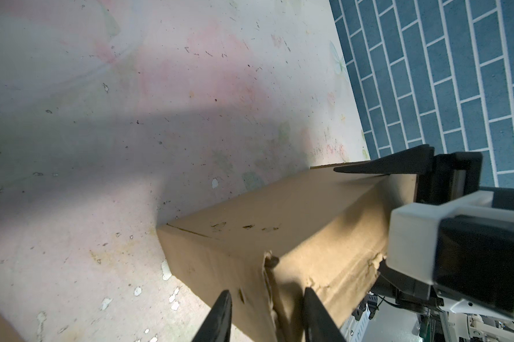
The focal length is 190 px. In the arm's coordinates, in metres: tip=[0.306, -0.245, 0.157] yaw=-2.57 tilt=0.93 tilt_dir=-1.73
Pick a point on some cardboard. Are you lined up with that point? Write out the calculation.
Cardboard: at (217, 262)
Going straight down, the gripper lands at: (263, 297)
Offset right in the picture: about -0.009 m
Offset up in the picture: about 0.013 m
Picture right, in the arm's axes = (cos(yaw), sin(yaw)) = (cos(-2.57), sin(-2.57)) = (-0.841, -0.541)
Picture up, in the arm's axes = (-sin(yaw), cos(yaw)) = (0.541, -0.841)
Move = offset right * picture right + offset up * picture up = -0.009 * (-0.841, -0.541) + 0.013 * (0.541, -0.841) = (0.015, -0.006) m
New position = tip + move = (0.306, -0.245) + (0.015, -0.006) = (0.321, -0.251) m
Distance to move = sqrt(0.015^2 + (-0.006)^2) = 0.016 m
Lined up (within 0.02 m)? 0.016 < 0.02, so yes
